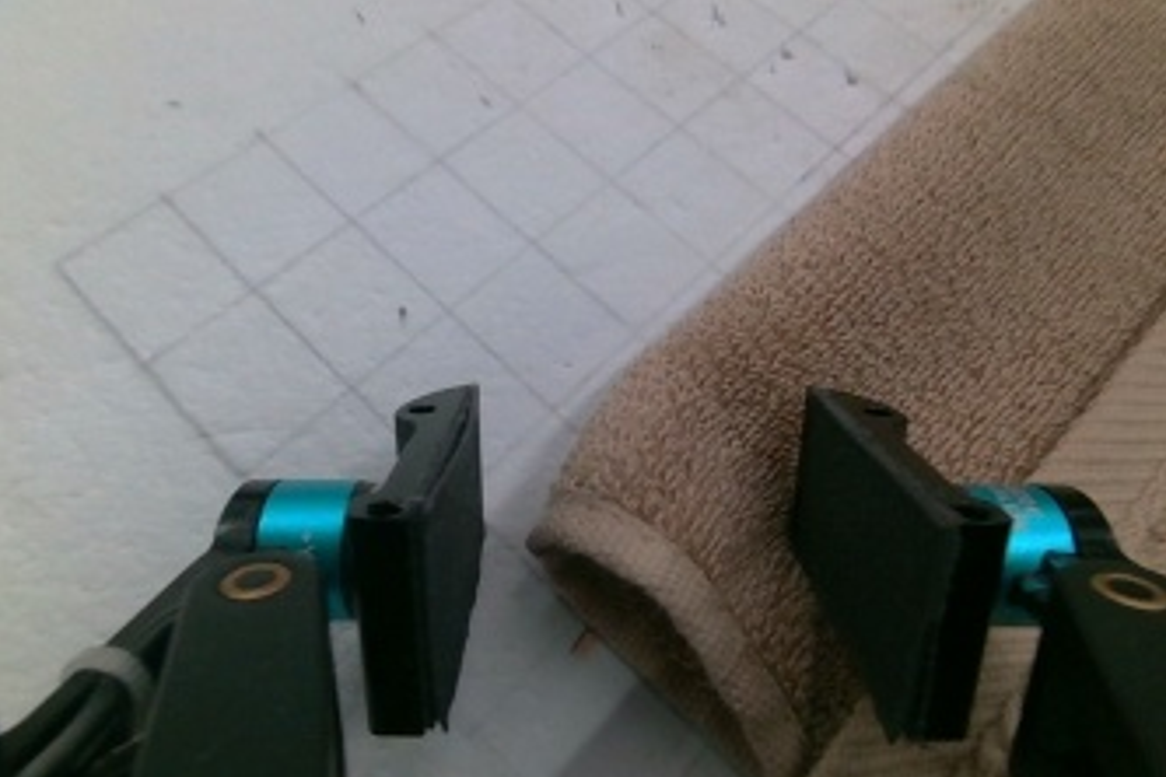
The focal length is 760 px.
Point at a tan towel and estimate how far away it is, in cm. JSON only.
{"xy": [961, 288], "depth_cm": 11.6}
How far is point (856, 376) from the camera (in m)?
0.104
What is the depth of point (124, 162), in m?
0.127
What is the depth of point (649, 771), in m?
0.097
